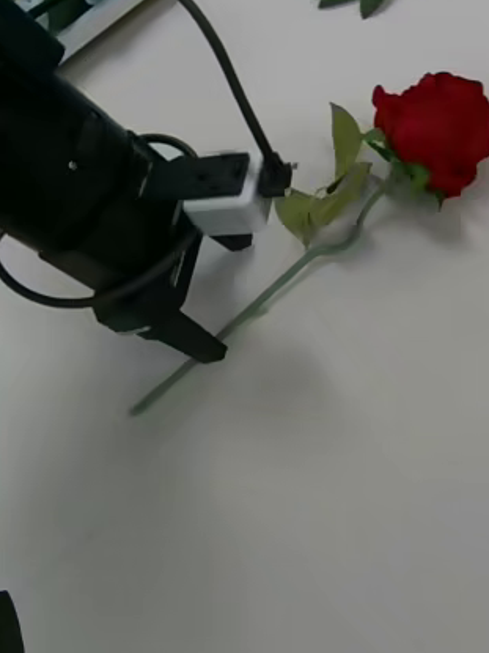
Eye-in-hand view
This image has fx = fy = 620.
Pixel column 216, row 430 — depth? Approximately 40.2 centimeters
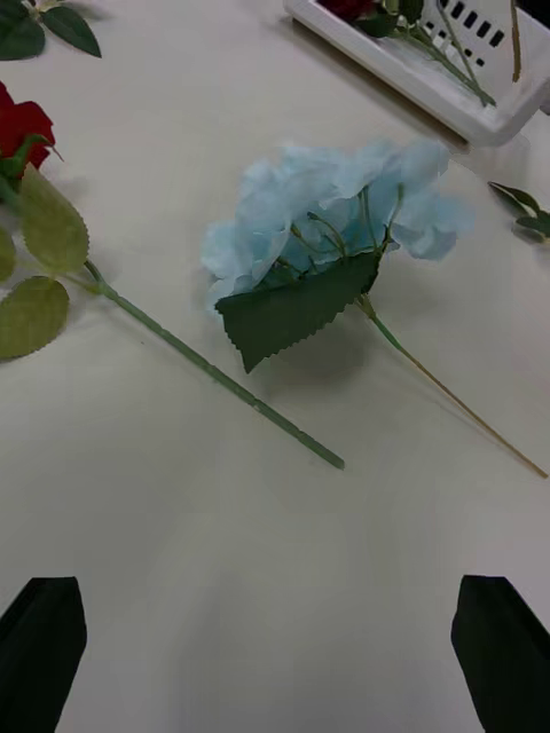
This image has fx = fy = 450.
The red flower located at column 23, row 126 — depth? Approximately 24.2 centimeters
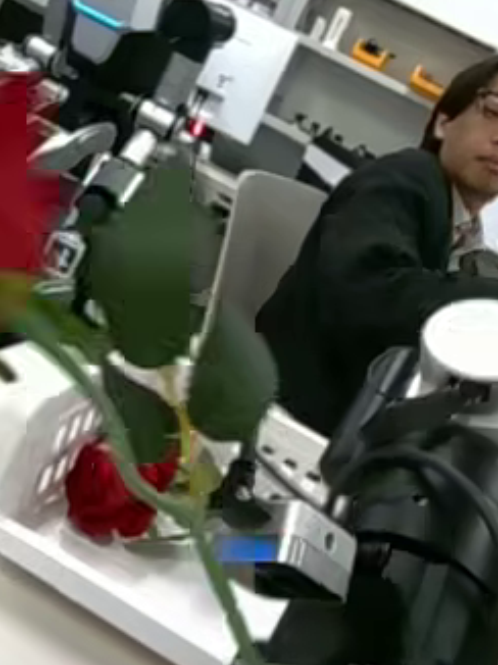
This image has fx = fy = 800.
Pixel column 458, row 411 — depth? Approximately 37.3 centimeters
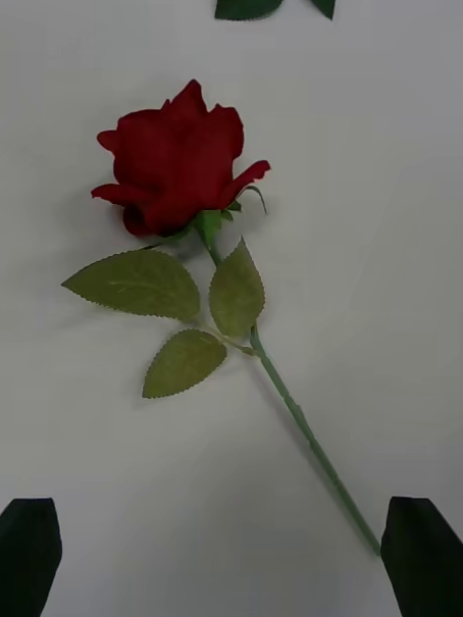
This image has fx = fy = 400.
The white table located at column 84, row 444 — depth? Approximately 21.5 centimeters
